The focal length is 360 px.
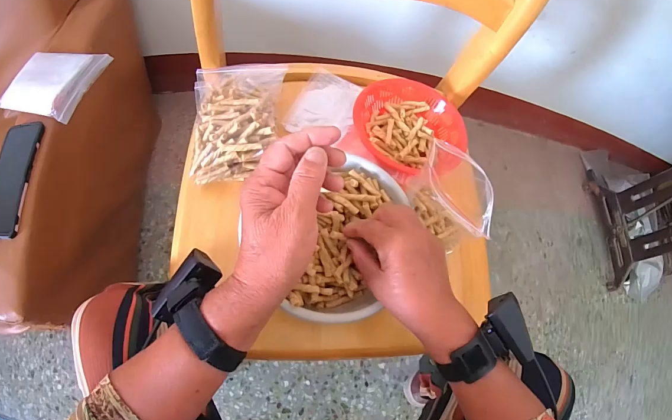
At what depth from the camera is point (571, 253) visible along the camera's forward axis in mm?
1019

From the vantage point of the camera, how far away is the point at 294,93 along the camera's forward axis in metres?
0.517

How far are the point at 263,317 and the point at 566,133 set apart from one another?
4.037ft

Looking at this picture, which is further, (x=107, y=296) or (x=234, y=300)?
(x=107, y=296)

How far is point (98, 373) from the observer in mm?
255

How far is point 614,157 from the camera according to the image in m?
1.154

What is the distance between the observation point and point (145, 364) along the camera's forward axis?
0.772 feet

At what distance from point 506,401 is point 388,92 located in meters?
0.433

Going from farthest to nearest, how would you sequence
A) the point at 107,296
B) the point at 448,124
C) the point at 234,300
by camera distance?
1. the point at 448,124
2. the point at 107,296
3. the point at 234,300

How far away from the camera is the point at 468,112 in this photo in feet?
3.604

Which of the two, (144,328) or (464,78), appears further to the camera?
(464,78)

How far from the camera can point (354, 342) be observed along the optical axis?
0.398m

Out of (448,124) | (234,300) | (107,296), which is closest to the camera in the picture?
(234,300)

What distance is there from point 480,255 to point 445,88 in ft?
0.918

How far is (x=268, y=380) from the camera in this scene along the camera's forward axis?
747mm

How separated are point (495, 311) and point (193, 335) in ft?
0.859

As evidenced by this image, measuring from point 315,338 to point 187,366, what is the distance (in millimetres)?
193

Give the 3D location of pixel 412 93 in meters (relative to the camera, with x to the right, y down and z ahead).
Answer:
(0.113, -0.178, 0.523)

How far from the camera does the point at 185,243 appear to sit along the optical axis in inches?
16.20

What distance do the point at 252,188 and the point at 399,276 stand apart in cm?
15.2

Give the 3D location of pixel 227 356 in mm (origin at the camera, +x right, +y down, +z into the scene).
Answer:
(-83, 108, 249)

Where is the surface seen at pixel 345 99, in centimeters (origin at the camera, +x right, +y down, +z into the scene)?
(1.4, -17.1, 54.2)

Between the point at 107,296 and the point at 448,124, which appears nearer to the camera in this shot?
the point at 107,296
